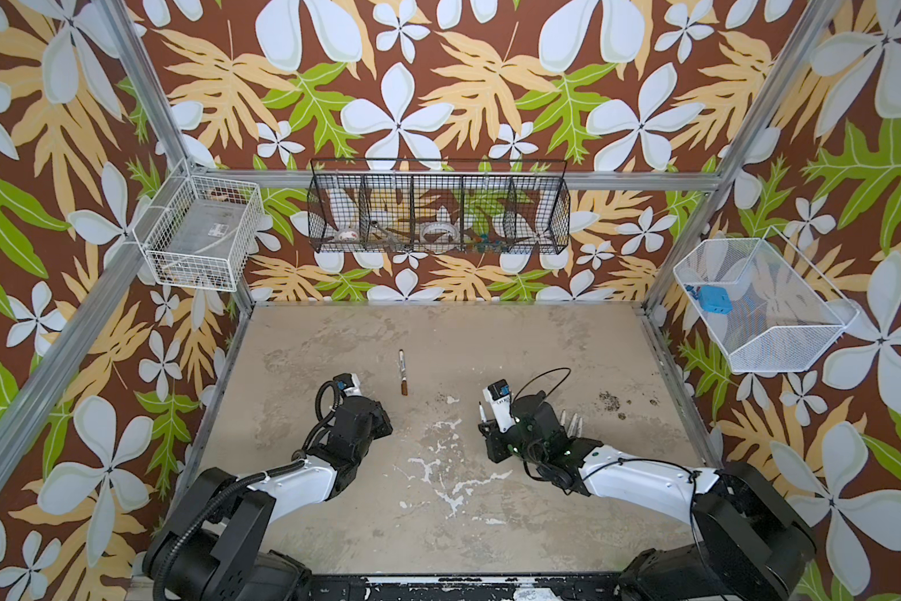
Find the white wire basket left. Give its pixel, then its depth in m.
(201, 234), 0.869 m
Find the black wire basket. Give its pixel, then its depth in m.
(413, 205), 0.983 m
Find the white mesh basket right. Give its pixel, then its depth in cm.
(784, 316), 78.7 cm
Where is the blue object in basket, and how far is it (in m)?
(714, 299), 0.873 m
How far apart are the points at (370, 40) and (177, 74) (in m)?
0.375
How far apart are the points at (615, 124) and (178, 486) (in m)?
1.216
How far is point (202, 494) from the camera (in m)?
0.468
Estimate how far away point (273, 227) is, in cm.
106.3
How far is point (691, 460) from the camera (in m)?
0.943
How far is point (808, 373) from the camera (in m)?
0.738
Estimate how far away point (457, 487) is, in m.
0.891
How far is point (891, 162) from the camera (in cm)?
60.7
